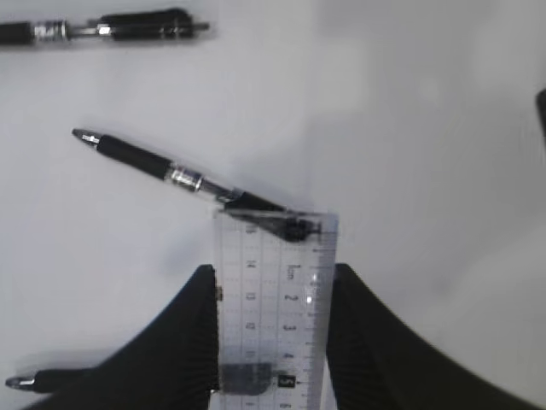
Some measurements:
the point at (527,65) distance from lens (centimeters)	25
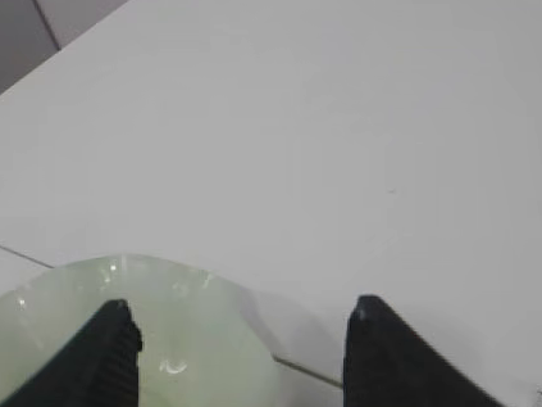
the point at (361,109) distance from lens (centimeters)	58
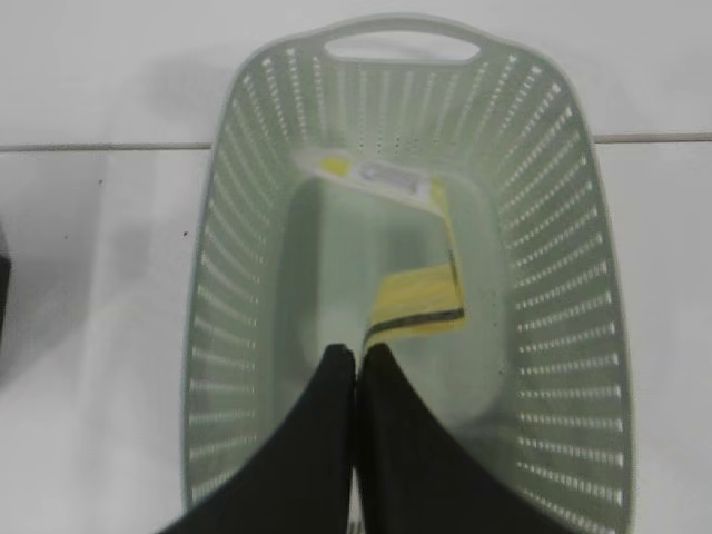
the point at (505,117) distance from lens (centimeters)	26
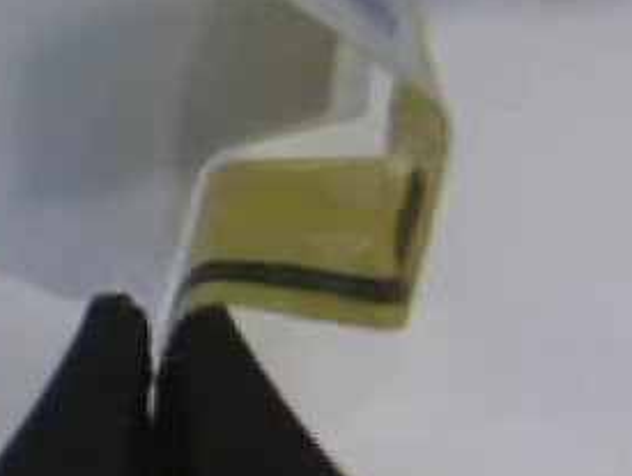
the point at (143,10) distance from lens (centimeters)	12
